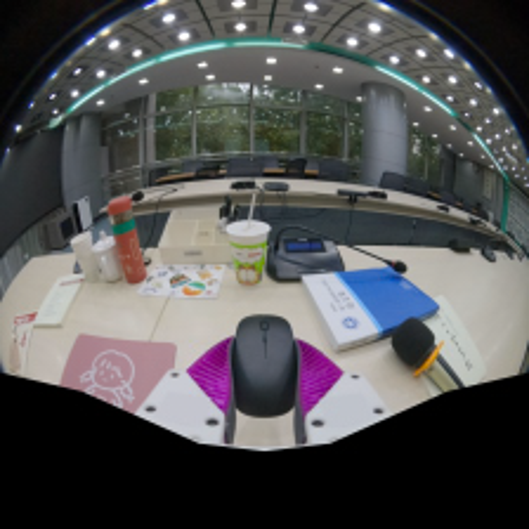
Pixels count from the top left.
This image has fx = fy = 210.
Query: What would the green-and-white cup measure tip to tip? Round it. Use a full sentence.
Result: The maximum extent of the green-and-white cup is roughly 13 centimeters.
Query: So how far is the green-and-white cup at (249,249) from the orange bottle at (126,239)? Round it. Use a full sentence.
Result: The real-world distance between the green-and-white cup and the orange bottle is approximately 30 centimeters.
Query: 10 centimeters wide hole, the green-and-white cup pass or not
Answer yes or no.
Result: Yes
Query: Could you tell me how far apart the light wooden table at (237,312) and the pink mouse mat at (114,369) really are? Round it. Use a full sentence.
Result: The vector from the light wooden table to the pink mouse mat has a length of 27 centimeters.
Query: which is nearer, the green-and-white cup or the pink mouse mat
Use a full sentence.
Result: Measured from the camera, the closer of the green-and-white cup and the pink mouse mat is the pink mouse mat.
Query: Distance of the dark case at (303,253) relative to the blue book at (374,301)? Round it. Use a full sentence.
Result: The distance from the blue book to the dark case is 22 centimeters.
